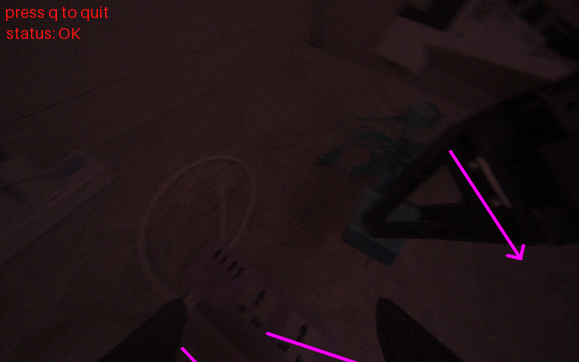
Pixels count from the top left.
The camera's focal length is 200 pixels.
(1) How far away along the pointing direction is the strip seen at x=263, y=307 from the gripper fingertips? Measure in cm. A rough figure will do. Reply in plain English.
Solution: The axial distance from the jaws to the strip seen at x=263, y=307 is 7 cm.
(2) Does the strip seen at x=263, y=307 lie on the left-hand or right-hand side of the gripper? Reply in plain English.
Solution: From the hand's current position, the strip seen at x=263, y=307 is to the left.
